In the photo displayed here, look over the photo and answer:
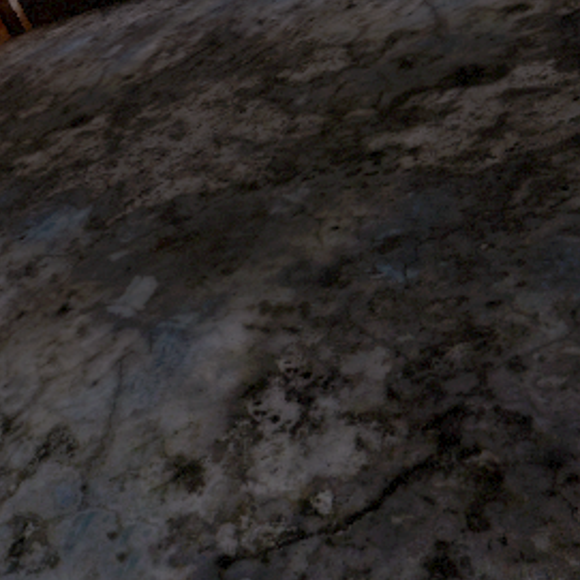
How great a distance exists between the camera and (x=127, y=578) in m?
2.82

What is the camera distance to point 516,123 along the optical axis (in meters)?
4.49

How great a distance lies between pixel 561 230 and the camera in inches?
144

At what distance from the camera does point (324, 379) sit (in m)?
3.36

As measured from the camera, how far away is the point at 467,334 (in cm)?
331

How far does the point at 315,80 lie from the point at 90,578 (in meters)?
4.55

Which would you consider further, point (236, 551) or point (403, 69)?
point (403, 69)

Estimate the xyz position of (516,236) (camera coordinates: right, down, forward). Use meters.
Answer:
(1.06, -0.27, 3.71)

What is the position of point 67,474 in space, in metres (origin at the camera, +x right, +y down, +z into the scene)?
(-1.15, 0.95, 3.39)

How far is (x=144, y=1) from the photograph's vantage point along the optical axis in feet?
36.9

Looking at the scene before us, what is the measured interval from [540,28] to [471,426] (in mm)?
3531

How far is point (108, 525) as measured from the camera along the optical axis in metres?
3.06

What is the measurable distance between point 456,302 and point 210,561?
1652 millimetres

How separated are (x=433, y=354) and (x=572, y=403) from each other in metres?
0.59

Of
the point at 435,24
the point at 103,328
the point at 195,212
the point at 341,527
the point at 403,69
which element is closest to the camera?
the point at 341,527

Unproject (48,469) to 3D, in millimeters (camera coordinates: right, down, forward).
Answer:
(-1282, 952, 3450)

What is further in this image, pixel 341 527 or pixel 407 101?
pixel 407 101

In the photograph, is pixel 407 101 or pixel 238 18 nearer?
pixel 407 101

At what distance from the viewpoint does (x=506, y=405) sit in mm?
2967

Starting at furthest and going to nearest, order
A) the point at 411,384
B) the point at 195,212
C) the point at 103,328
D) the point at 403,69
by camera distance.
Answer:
the point at 403,69 > the point at 195,212 > the point at 103,328 > the point at 411,384

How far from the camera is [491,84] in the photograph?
496cm

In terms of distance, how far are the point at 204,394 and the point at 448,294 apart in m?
1.29

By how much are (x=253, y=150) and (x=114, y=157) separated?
1706 millimetres
